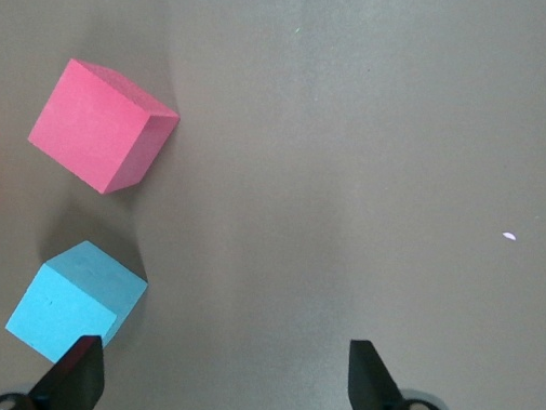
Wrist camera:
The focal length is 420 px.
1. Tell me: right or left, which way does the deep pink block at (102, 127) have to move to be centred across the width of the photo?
right
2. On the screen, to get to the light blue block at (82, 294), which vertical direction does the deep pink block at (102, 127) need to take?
down
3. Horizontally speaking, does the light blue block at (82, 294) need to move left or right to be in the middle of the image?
right
